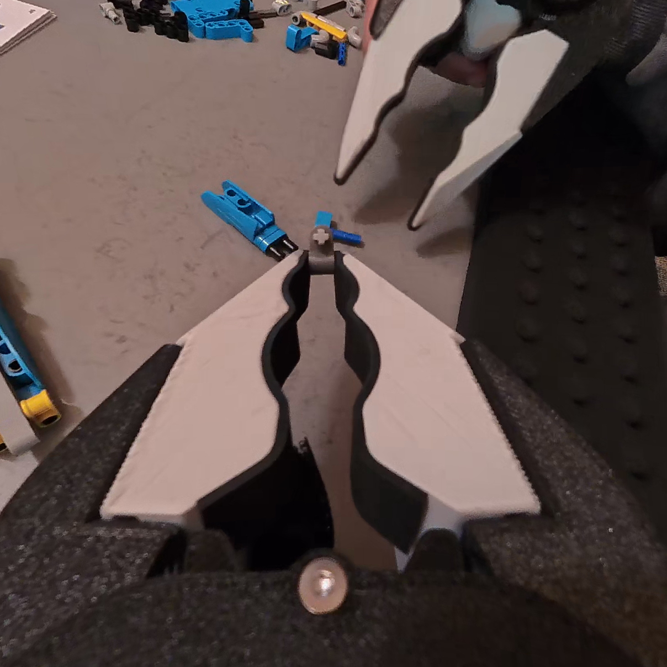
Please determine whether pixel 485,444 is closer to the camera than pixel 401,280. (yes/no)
Yes.

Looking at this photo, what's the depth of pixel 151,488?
Approximately 0.068m.

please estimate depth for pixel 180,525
Approximately 0.065m.

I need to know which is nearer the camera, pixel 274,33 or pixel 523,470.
Pixel 523,470.

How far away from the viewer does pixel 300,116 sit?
Approximately 0.274m.

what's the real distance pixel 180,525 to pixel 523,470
Approximately 0.052m.

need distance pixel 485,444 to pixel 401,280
Approximately 0.159m.

